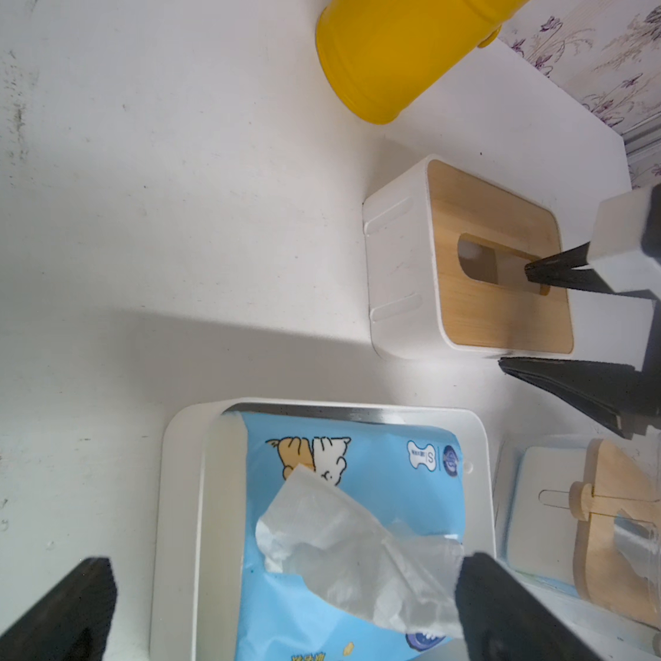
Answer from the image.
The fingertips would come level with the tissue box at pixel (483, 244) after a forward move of 21.2cm.
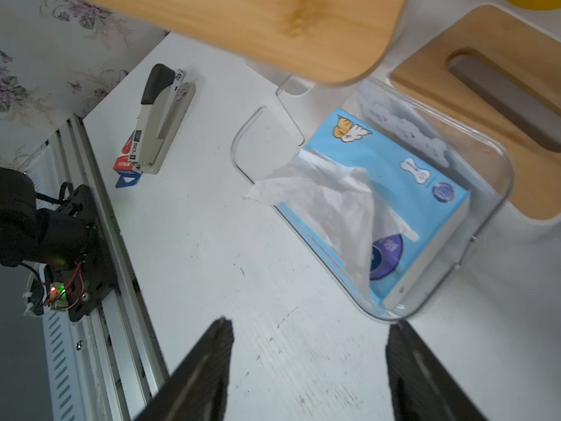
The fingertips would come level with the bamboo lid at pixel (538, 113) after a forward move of 15.8cm.
